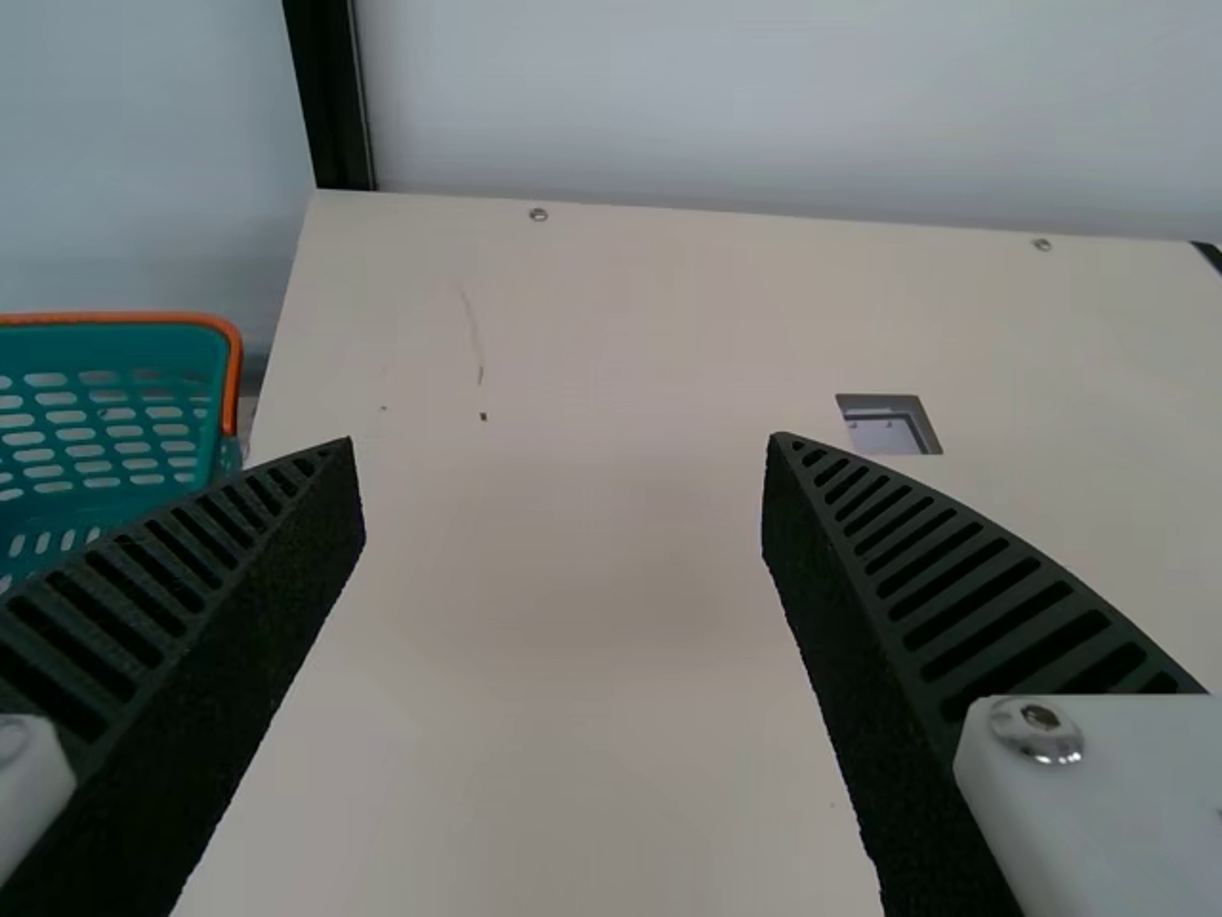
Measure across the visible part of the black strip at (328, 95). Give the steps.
Actual size ≈ 4.1 cm
Edge pixels: (301, 100), (361, 90)
Size in the image = sqrt((361 - 301)^2 + (100 - 90)^2) = 61 px
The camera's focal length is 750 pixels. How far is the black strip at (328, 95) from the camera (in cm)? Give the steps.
Depth = focal length * actual size / size in the image = 750 * 4.1 / 61 = 50.4 cm
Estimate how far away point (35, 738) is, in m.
0.066
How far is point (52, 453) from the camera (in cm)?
57.2
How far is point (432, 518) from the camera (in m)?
0.393
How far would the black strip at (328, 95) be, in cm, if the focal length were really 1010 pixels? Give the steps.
Depth = focal length * actual size / size in the image = 1010 * 4.1 / 61 = 67.9 cm
